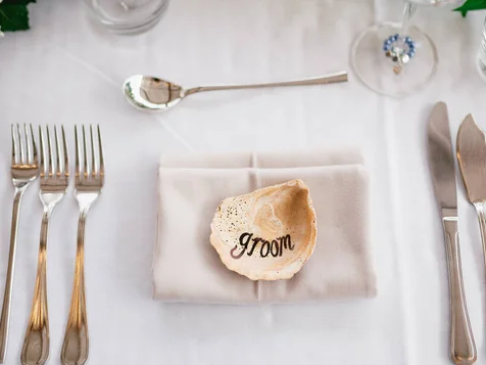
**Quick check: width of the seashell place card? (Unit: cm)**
8.1

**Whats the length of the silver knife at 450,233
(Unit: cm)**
21.6

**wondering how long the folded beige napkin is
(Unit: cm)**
16.6

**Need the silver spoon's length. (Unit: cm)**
19.4

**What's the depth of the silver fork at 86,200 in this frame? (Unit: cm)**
56.3

